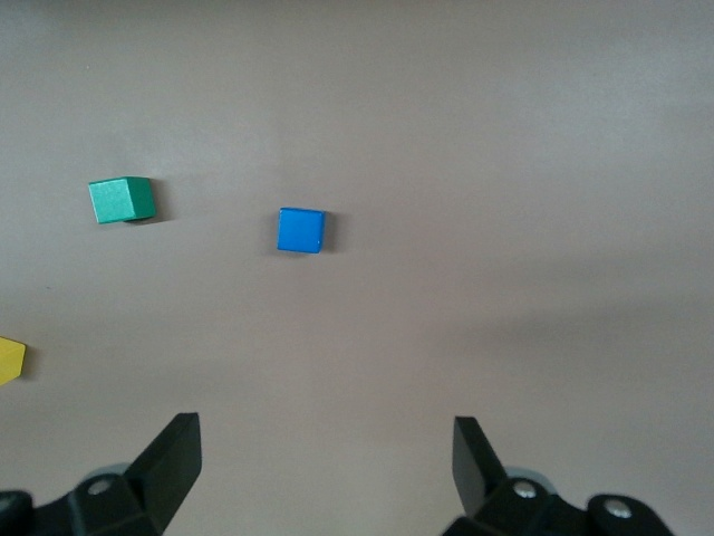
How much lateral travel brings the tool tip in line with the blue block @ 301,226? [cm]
Left by 5.4 centimetres
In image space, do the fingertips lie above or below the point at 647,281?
Below
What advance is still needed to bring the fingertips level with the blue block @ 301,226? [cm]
35.7 centimetres
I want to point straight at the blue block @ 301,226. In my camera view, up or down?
Up
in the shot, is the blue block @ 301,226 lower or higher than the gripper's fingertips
Higher
